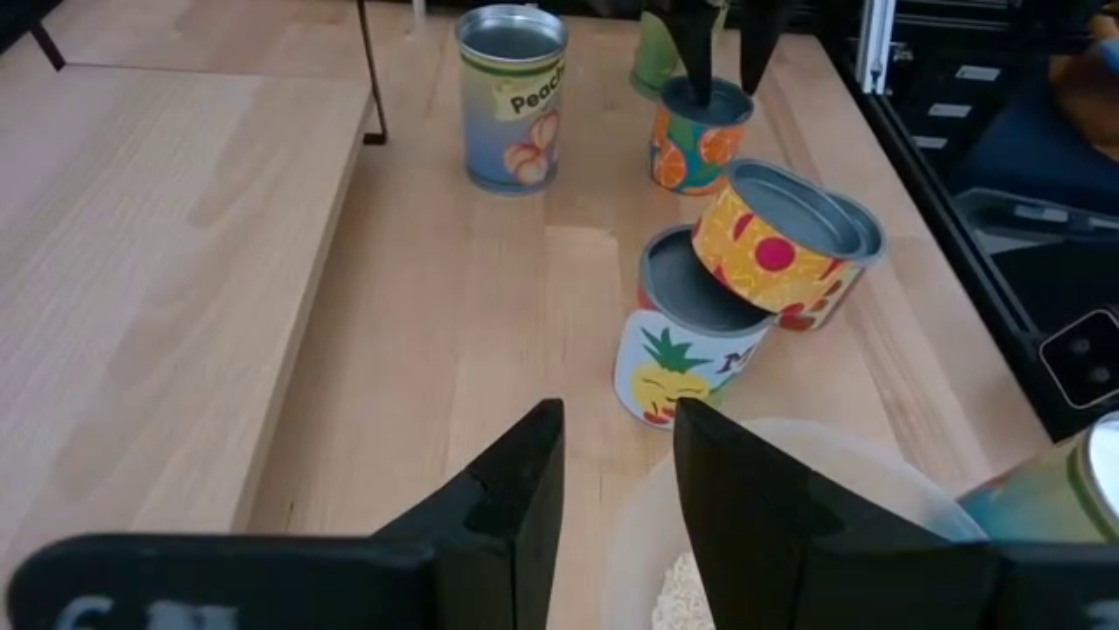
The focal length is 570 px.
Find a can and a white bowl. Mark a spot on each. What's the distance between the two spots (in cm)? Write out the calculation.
Can: pixel (511, 35), depth ~ 34.4 cm
White bowl: pixel (852, 462), depth ~ 24.6 cm
Difference in the image plane ~ 28.4 cm
Depth difference = 34.4 - 24.6 = 9.8 cm
Distance = sqrt(difference in the image plane**2 + depth difference**2) = sqrt(28.4**2 + 9.8**2) = 30.0 cm
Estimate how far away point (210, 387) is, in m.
0.234
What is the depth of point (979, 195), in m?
1.008
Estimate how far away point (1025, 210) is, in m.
1.017
